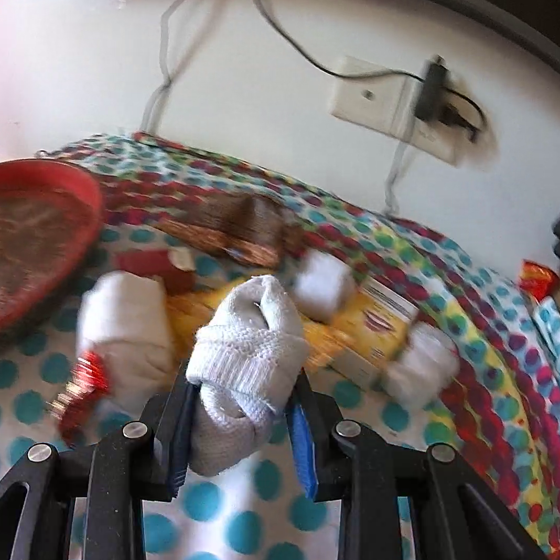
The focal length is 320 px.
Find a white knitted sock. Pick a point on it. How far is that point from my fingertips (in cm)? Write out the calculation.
Where the fingertips would meet: pixel (243, 375), depth ≈ 12.9 cm
White knitted sock: pixel (249, 355), depth ≈ 9.4 cm
Forward = object depth − fingertip depth = 9.4 − 12.9 = -3.5 cm
Right of the fingertips ≈ 0.1 cm
Down from the fingertips ≈ -1.6 cm
Straight-line distance = √(forward² + right² + down²) = √((-3.5)² + 0.1² + (-1.6)²) = 3.8 cm
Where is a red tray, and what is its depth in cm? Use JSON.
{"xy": [4, 246], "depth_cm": 27.0}
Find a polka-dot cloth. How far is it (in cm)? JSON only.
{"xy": [240, 541], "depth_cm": 12.7}
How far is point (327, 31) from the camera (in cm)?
29.6
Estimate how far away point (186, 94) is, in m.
0.423
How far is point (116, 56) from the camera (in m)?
0.415
